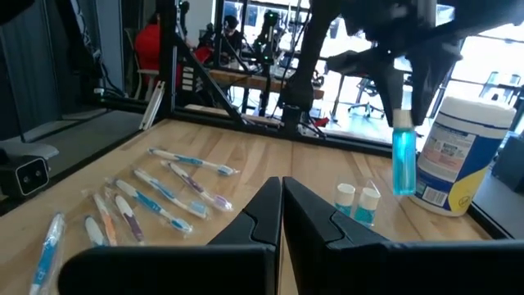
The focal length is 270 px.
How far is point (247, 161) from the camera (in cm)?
58.6
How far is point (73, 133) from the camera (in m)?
2.30
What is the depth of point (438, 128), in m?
0.47
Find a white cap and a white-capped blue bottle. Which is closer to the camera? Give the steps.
White cap: pixel (370, 196), depth ≈ 32.1 cm
White-capped blue bottle: pixel (404, 135), depth ≈ 27.1 cm
Depths: 27.1 < 32.1
Closer: white-capped blue bottle
